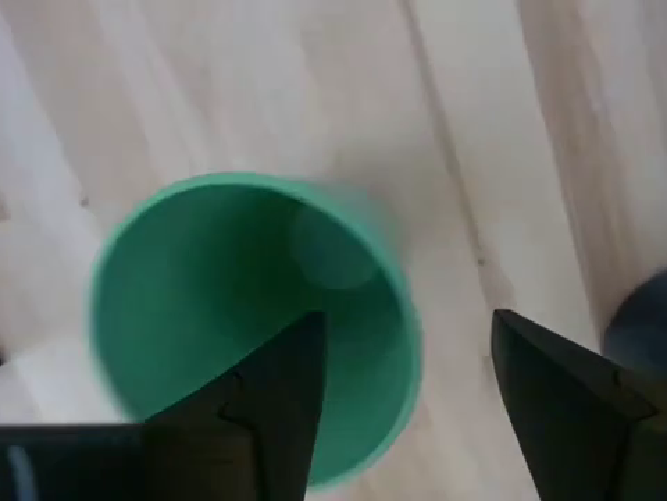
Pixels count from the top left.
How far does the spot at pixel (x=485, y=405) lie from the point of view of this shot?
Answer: 23.2 cm
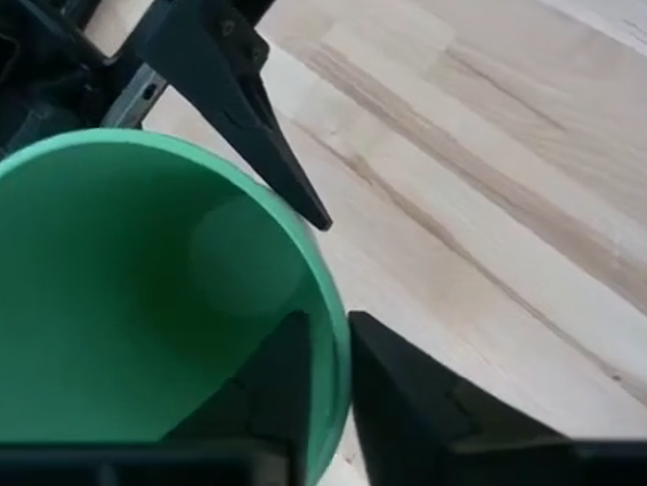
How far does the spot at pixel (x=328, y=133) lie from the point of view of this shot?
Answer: 46.2 cm
